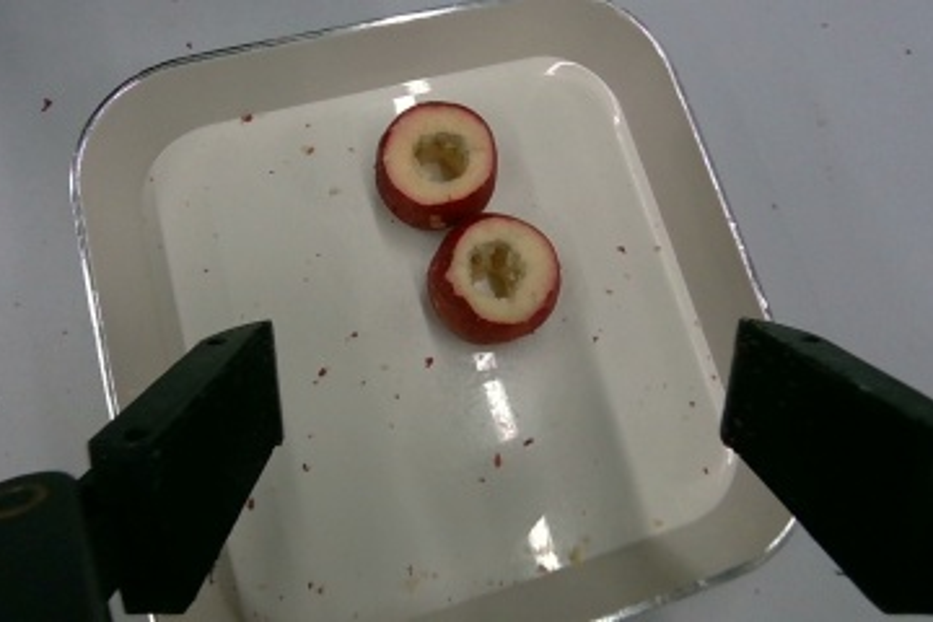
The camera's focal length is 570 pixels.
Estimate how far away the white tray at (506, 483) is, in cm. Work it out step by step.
True size ≈ 15.0 cm
Edges: (107, 383), (749, 276)
Apparent size = √((749 − 107)² + (383 − 276)²) = 651 px
Depth = focal length × true size ÷ apparent size = 570 × 15.0 ÷ 651 = 13.1 cm
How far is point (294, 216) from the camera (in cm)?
14.6
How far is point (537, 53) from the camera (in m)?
0.161
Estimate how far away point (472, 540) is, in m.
0.134
